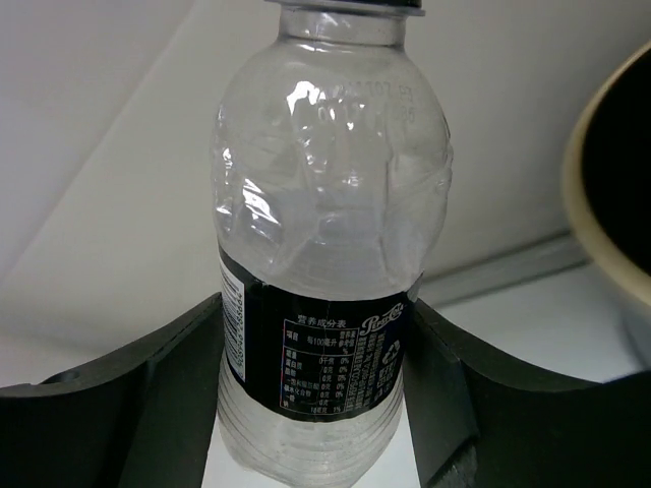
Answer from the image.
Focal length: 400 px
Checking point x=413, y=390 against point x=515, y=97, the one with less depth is point x=413, y=390.
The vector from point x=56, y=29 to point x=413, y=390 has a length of thirteen inches.
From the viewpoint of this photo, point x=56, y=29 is eleven inches away.
